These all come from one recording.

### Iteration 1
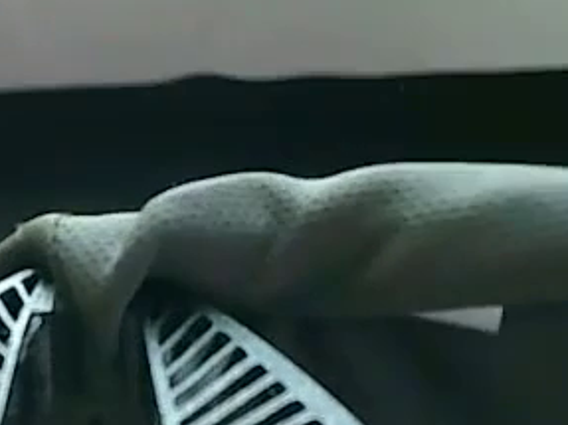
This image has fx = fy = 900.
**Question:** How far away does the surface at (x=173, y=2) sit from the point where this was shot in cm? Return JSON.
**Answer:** {"result_cm": 54.0}

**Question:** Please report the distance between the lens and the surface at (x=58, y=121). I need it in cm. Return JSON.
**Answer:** {"result_cm": 59.0}


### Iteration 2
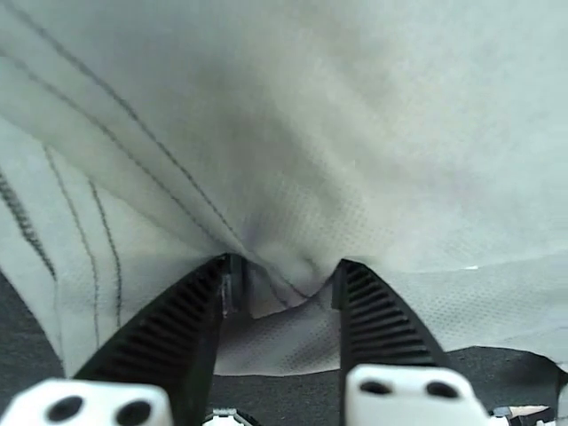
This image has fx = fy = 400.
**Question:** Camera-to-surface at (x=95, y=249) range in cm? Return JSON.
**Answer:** {"result_cm": 14.4}

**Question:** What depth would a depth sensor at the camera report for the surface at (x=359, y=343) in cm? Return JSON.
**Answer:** {"result_cm": 10.5}

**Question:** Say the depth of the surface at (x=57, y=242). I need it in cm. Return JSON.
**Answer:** {"result_cm": 14.2}

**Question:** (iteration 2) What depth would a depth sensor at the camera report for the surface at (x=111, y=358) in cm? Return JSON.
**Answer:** {"result_cm": 9.7}


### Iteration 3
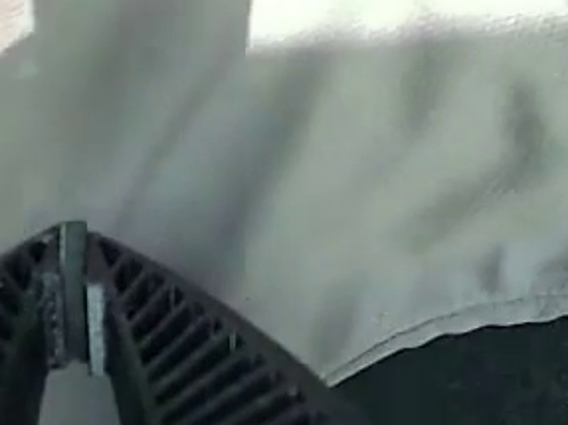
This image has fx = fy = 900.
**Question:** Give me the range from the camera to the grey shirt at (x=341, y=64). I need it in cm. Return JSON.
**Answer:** {"result_cm": 16.0}

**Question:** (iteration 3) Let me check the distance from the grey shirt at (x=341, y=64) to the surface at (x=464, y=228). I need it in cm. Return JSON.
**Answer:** {"result_cm": 4.3}

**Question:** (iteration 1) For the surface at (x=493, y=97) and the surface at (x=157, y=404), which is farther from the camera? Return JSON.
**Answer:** {"result": "surface at (x=493, y=97)"}

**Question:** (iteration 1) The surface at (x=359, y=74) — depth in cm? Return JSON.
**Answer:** {"result_cm": 58.4}

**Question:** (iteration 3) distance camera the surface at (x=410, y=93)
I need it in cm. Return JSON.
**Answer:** {"result_cm": 16.5}

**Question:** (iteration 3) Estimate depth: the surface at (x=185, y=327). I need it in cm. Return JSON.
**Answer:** {"result_cm": 11.3}

